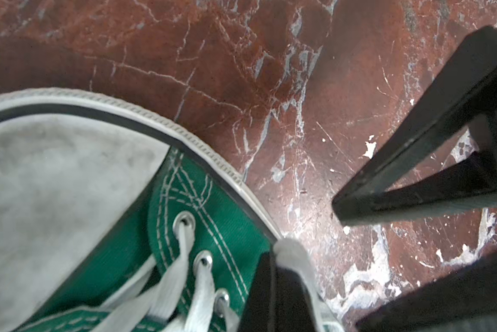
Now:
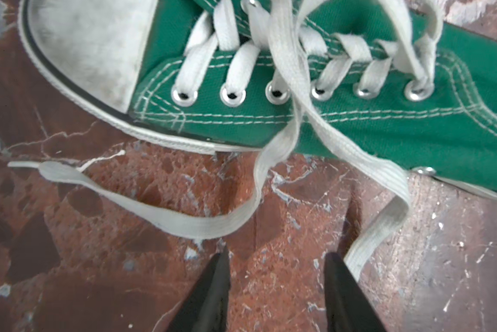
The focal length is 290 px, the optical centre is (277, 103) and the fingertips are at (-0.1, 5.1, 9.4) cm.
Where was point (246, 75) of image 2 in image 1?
out of view
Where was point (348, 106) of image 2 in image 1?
out of view
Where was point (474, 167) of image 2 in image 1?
out of view
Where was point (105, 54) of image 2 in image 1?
[9, 272]
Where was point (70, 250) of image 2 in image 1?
out of view
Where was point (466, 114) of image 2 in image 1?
out of view
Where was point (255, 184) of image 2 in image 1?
out of view
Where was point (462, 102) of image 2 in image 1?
out of view
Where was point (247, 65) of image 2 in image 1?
out of view
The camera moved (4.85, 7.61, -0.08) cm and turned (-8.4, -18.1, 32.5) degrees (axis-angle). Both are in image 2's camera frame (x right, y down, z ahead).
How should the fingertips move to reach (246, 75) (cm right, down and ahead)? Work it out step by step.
Match in image 1: out of view, so can't triangulate
Depth by eye: about 11.0 cm
Right of the camera = (x - centre x) * depth / focal length = (246 - 277) * 11.0 / 290 = -1.2 cm
Down from the camera = (y - centre y) * depth / focal length = (75 - 103) * 11.0 / 290 = -1.1 cm
From the fingertips = (right, down, depth) - fingertips = (-1.2, -1.1, 11.0) - (-0.1, 5.1, 9.4) = (-1.1, -6.2, 1.6) cm
Between the fingers? no
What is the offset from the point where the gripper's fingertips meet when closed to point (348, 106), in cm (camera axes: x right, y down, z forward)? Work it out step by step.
Match in image 1: out of view, so can't triangulate
Depth by eye: about 11.3 cm
Right of the camera = (x - centre x) * depth / focal length = (348 - 277) * 11.3 / 290 = 2.8 cm
Down from the camera = (y - centre y) * depth / focal length = (106 - 103) * 11.3 / 290 = 0.1 cm
From the fingertips = (right, down, depth) - fingertips = (2.8, 0.1, 11.3) - (-0.1, 5.1, 9.4) = (2.9, -5.0, 1.9) cm
Between the fingers? no
